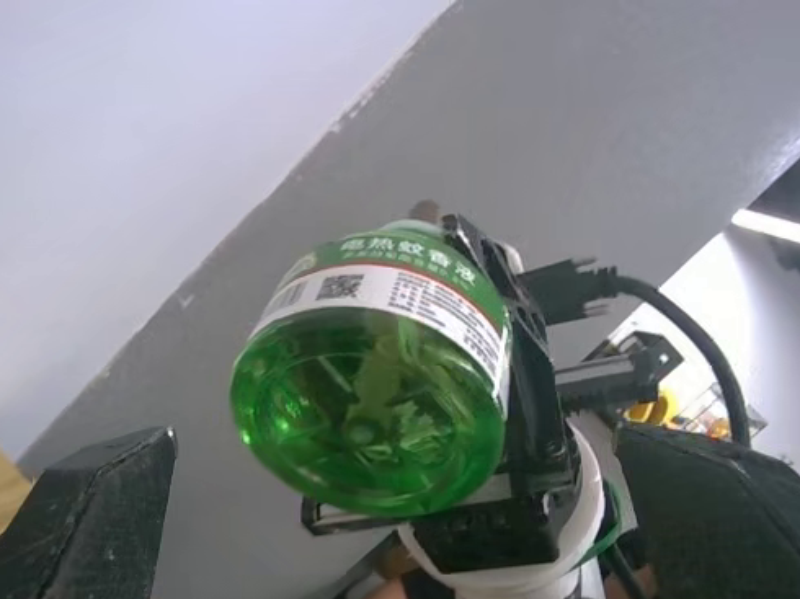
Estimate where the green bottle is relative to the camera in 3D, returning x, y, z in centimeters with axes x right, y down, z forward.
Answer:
(0.6, 0.0, 12.4)
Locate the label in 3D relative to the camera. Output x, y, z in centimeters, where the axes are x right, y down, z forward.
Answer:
(1.2, -2.2, 12.3)
